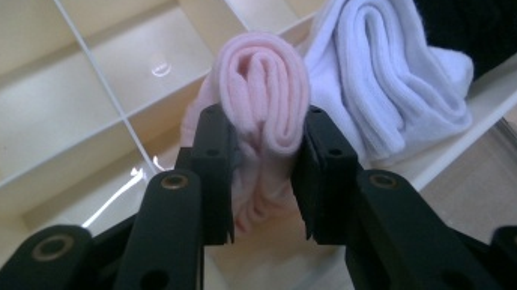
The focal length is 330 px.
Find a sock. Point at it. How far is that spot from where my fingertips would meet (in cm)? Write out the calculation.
Where the fingertips would meet: at (258, 131), depth ≈ 11.4 cm
Sock: at (390, 83), depth ≈ 10.6 cm
Ahead = object depth - fingertip depth = 10.6 - 11.4 = -0.8 cm
Right of the fingertips ≈ 4.2 cm
Down from the fingertips ≈ -1.6 cm
Total distance = √(ahead² + right² + down²) = √((-0.8)² + 4.2² + (-1.6)²) = 4.6 cm
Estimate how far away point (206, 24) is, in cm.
15.9
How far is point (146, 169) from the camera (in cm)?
15.0
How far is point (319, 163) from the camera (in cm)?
7.4
